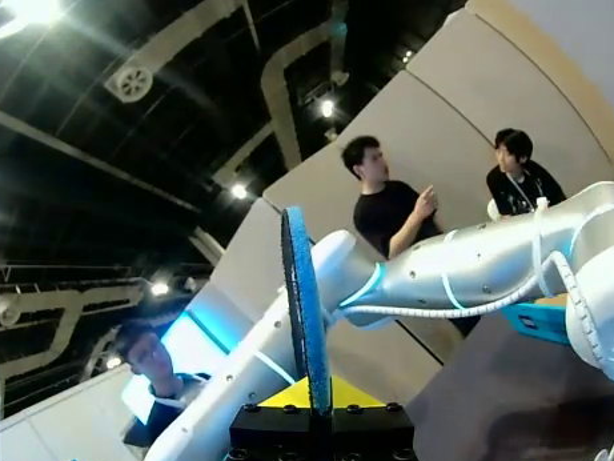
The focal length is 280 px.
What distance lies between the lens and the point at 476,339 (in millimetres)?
774

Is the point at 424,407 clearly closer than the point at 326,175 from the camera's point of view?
Yes

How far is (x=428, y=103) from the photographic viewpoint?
1.787 m

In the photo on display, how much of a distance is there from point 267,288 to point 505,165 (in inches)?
65.34

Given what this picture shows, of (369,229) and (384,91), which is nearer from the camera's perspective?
(369,229)

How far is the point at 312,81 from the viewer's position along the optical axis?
15.456 ft

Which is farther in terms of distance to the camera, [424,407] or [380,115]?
[380,115]

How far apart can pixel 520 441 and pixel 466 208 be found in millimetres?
1724

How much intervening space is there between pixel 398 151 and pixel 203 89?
3.134 meters

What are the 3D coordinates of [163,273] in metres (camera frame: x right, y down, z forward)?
(-3.351, 0.891, 5.861)

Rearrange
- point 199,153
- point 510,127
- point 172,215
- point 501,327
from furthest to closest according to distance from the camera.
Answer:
1. point 172,215
2. point 199,153
3. point 510,127
4. point 501,327

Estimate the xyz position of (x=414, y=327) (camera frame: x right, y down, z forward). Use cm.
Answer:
(66.4, 58.1, 156.0)

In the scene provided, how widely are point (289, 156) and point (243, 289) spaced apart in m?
4.132

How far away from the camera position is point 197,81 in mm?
3380

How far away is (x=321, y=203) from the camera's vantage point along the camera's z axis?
1758 millimetres

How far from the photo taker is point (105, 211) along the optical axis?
3.794 metres

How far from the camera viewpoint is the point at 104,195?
3582 mm

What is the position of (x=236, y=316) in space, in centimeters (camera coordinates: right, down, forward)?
(-52.8, 62.0, 195.6)

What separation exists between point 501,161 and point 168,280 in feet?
21.211

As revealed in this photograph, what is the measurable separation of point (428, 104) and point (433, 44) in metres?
0.525

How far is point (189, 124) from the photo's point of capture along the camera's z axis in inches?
154.65

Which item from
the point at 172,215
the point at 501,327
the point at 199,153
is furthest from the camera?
the point at 172,215

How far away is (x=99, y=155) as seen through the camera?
304.8 cm
